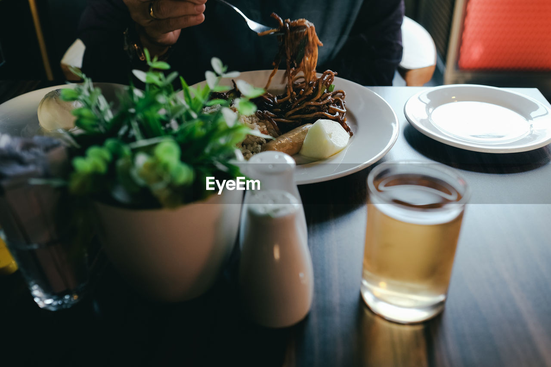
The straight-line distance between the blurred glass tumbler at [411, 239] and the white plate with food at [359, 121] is 0.37 m.
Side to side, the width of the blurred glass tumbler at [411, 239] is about 0.07 m.
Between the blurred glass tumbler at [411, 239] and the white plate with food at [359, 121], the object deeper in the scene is the white plate with food.
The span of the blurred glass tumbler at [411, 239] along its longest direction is 0.12 m.
